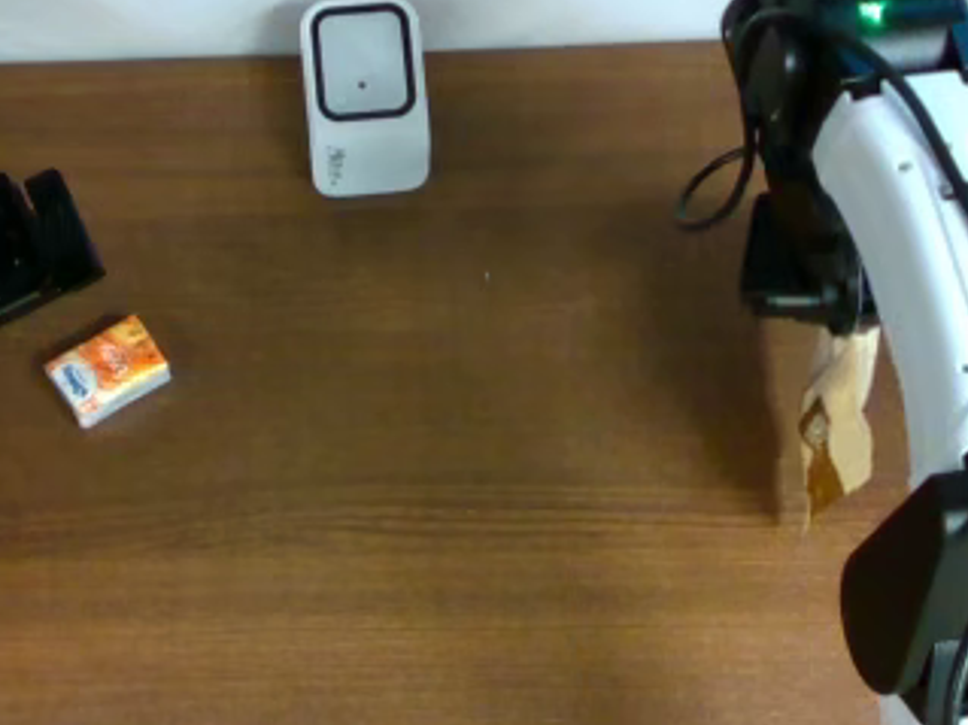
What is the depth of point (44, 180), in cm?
75.0
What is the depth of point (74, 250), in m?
0.74
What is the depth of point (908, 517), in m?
0.54
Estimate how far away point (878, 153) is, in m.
0.58
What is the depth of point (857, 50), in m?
0.59
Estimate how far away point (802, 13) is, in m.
0.61
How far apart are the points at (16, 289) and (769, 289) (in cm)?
40.7
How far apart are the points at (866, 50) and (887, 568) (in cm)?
22.1
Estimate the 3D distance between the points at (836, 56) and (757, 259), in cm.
19.6
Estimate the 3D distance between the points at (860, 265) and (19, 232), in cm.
44.1
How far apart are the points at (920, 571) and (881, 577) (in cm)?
3.8
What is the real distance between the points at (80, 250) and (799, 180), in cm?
36.9
